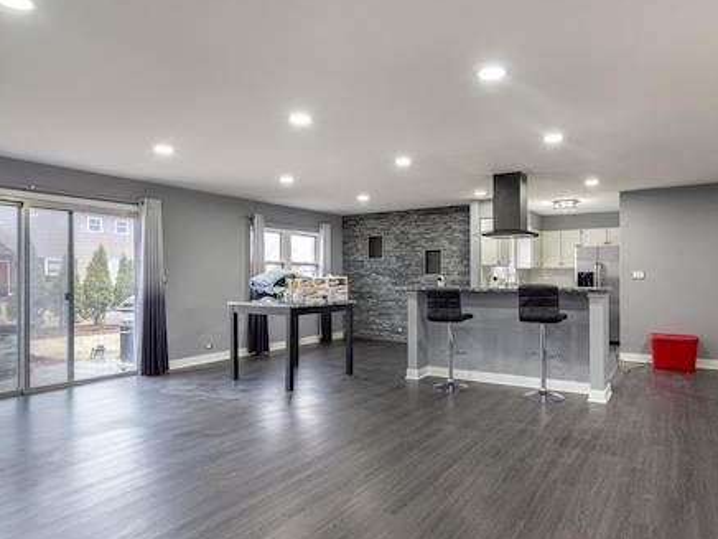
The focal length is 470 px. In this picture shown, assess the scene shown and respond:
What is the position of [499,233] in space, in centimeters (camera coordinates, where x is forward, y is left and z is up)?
(589, -183, 46)

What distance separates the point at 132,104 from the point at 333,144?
1.71 meters

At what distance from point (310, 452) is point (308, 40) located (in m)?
2.68

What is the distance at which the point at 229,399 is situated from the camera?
16.5 feet

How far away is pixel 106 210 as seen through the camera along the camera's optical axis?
6.30 m

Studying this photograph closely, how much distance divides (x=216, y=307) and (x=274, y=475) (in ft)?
16.1

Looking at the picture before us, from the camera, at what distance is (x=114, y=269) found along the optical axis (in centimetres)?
643

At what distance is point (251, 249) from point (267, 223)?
631 mm

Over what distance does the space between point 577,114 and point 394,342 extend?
627cm

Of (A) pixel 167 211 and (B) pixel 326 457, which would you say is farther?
(A) pixel 167 211

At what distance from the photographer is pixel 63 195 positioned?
19.3ft

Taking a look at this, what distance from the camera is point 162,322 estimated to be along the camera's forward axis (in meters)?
6.58

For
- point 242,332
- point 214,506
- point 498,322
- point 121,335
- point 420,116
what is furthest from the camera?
point 242,332

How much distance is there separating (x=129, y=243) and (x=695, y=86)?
21.2ft

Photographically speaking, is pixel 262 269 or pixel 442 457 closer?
pixel 442 457

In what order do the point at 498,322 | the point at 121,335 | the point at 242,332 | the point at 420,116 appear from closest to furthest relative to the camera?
1. the point at 420,116
2. the point at 498,322
3. the point at 121,335
4. the point at 242,332

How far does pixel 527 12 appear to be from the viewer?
7.36ft

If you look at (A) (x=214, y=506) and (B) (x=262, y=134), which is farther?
(B) (x=262, y=134)

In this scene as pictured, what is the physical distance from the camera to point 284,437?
12.3ft

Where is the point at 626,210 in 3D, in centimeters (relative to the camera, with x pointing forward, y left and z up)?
(673, -406, 89)

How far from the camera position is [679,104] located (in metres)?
3.32

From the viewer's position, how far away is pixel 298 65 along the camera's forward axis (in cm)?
297

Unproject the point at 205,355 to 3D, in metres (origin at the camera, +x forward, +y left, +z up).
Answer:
(7.34, 2.30, -1.32)
